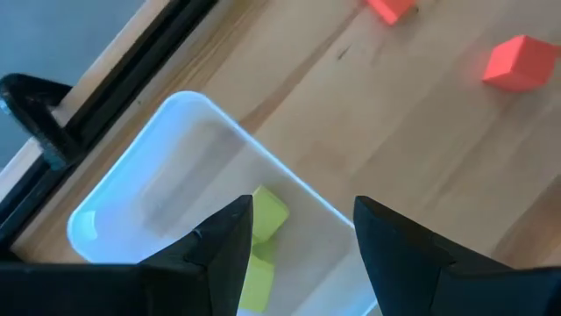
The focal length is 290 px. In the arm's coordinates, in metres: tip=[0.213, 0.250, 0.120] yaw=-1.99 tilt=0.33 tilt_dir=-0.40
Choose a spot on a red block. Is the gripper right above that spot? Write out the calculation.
Red block: at (521, 66)
Going straight down, the gripper lands at: (295, 180)
Offset right in the image ≈ 0.173 m
Offset up in the image ≈ 0.089 m
Image right, in the arm's axes = (cos(yaw), sin(yaw)) = (cos(-1.99), sin(-1.99)) = (-0.407, -0.913)
Image up, in the arm's axes = (-sin(yaw), cos(yaw)) = (0.913, -0.407)
Move = offset right × image right + offset up × image up = 0.173 × (-0.407, -0.913) + 0.089 × (0.913, -0.407) = (0.011, -0.194) m
Goal = tip + move = (0.213, 0.250) + (0.011, -0.194) = (0.224, 0.056) m
Length of the move = √(0.011² + (-0.194)²) = 0.194 m
Lined up (within 0.02 m)? 0.194 ≥ 0.02, so no
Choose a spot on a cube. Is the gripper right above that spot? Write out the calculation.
Cube: at (269, 207)
Going straight down, the gripper lands at: (295, 180)
Offset right in the image ≈ -0.020 m
Offset up in the image ≈ -0.018 m
Image right, in the arm's axes = (cos(yaw), sin(yaw)) = (cos(-1.99), sin(-1.99)) = (-0.407, -0.913)
Image up, in the arm's axes = (-sin(yaw), cos(yaw)) = (0.913, -0.407)
Move = offset right × image right + offset up × image up = -0.020 × (-0.407, -0.913) + (-0.018) × (0.913, -0.407) = (-0.008, 0.026) m
Goal = tip + move = (0.213, 0.250) + (-0.008, 0.026) = (0.205, 0.276) m
Length of the move = √((-0.008)² + 0.026²) = 0.027 m
Lined up (within 0.02 m)? 0.027 ≥ 0.02, so no
